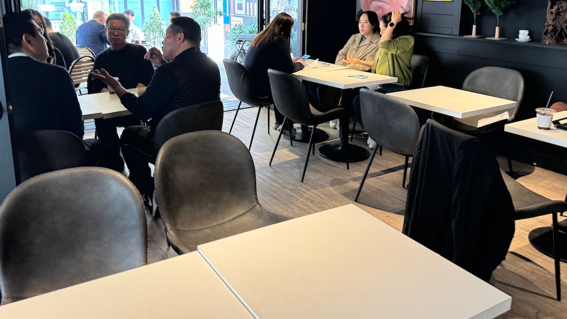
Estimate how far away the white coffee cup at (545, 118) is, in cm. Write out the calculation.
Edges: (545, 107), (545, 129)
Actual size ≈ 12.1 cm
Size in the image = 129 - 107 = 22 px
Focal length ≈ 460 px
Distance = focal length * actual size / size in the image = 460 * 12.1 / 22 = 253.0 cm
